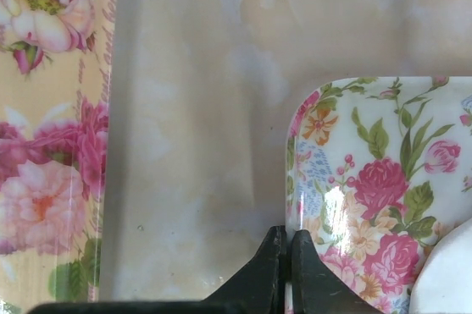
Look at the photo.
camera-to-white floral tray @ x=415, y=149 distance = 16 cm
TCP lateral offset to the dumpling wrapper @ x=468, y=284 = 9 cm right
L/R of the white floral tray @ x=415, y=149 w.r.t. gripper = right
